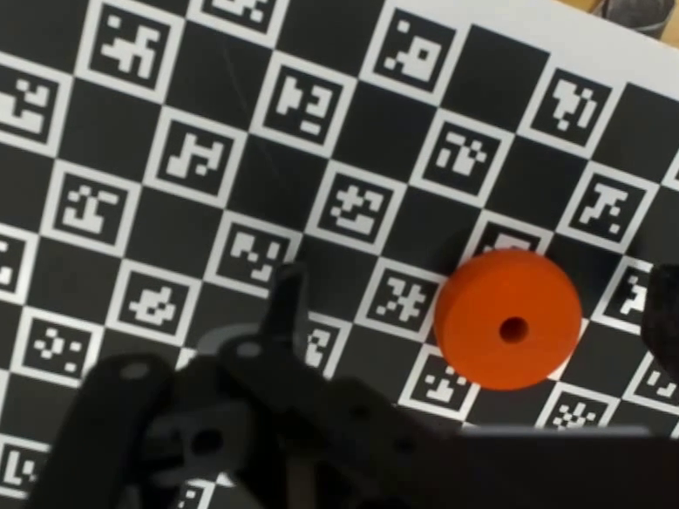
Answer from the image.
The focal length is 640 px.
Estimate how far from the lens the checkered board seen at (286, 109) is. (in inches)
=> 5.8 in.
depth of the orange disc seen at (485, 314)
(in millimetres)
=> 156 mm.
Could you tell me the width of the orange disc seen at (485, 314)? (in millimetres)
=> 37 mm.
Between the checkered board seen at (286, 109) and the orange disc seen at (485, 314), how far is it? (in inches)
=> 2.7 in.
